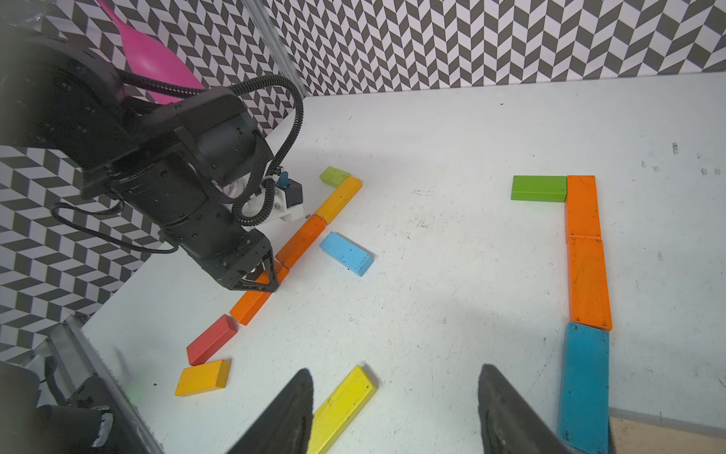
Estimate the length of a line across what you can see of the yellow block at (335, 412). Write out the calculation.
Physical size ≈ 3.0 cm
Endpoints: (324, 402), (349, 423)
Apparent size = √((349 - 324)² + (423 - 402)²) = 33 px
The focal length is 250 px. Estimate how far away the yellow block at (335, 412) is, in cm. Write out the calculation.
Depth = focal length · physical size / apparent size = 250 · 3.0 / 33 = 22.7 cm
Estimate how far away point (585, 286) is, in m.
0.236
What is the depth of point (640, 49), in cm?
37.6
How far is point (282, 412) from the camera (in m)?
0.071
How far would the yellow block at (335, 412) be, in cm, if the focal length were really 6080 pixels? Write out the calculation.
Depth = focal length · physical size / apparent size = 6080 · 3.0 / 33 = 552.7 cm
